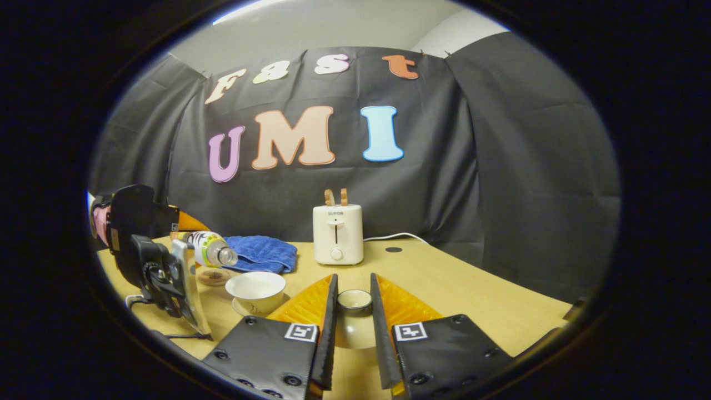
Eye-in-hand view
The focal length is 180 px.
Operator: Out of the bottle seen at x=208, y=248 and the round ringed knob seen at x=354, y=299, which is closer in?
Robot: the round ringed knob
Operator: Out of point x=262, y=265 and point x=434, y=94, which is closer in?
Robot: point x=262, y=265
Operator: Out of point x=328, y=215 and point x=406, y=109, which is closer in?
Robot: point x=328, y=215
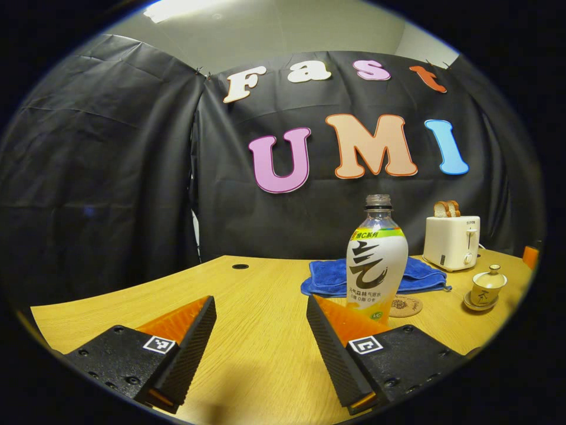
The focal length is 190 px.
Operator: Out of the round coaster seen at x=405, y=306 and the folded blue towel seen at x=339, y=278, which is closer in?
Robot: the round coaster
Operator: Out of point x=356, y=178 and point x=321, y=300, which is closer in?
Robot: point x=321, y=300
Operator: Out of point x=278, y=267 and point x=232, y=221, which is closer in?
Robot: point x=278, y=267
